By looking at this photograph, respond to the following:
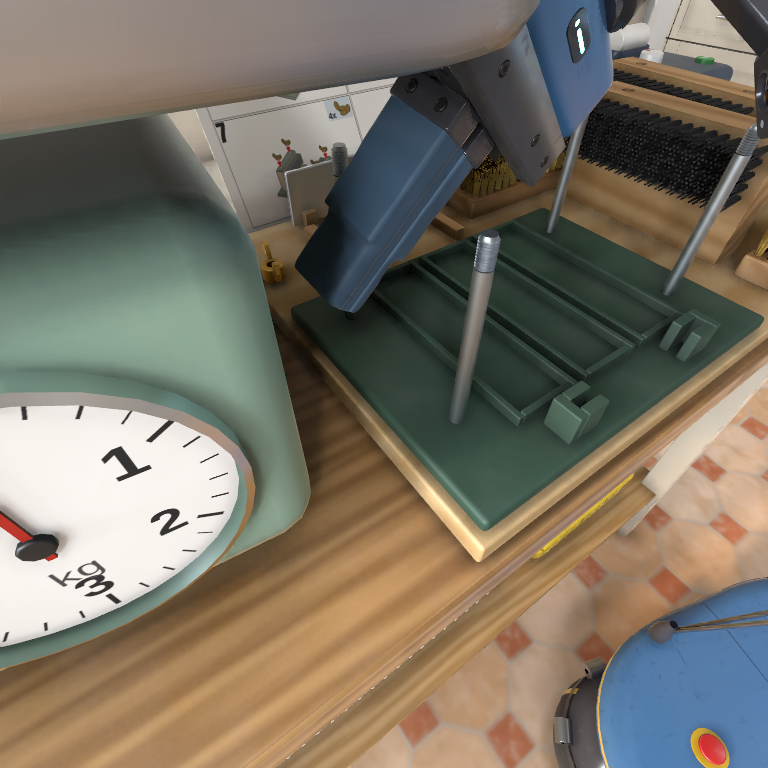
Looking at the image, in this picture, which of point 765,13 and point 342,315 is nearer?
point 765,13

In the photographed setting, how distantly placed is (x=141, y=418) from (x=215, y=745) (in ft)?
0.44

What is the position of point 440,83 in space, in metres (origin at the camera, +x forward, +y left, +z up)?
(0.152, -0.019, 0.100)

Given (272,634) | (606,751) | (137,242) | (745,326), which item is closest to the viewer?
(137,242)

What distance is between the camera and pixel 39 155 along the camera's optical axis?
0.12 m

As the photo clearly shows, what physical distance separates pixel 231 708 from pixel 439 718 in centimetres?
88.0

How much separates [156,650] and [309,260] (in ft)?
0.57

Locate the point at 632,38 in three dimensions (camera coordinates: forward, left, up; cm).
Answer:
(59.3, -32.5, 45.2)

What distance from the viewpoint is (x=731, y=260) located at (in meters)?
0.36

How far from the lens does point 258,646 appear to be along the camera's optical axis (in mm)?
191

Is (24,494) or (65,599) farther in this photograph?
(65,599)

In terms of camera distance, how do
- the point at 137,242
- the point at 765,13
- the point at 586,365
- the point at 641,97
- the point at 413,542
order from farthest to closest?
the point at 641,97, the point at 586,365, the point at 413,542, the point at 765,13, the point at 137,242

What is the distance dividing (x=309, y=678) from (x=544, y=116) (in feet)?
0.77

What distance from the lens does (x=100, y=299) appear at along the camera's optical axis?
99 millimetres

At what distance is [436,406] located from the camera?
244 mm

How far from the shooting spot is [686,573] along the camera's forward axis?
1.05m

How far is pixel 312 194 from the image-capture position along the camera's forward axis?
0.39 metres

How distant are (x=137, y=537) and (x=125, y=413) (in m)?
0.06

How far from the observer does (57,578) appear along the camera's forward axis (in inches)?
5.74

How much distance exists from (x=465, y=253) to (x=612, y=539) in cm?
103.0

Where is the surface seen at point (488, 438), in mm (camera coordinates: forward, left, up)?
(229, -53, -28)

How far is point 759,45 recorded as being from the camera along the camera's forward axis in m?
0.13

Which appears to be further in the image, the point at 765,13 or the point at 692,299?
the point at 692,299
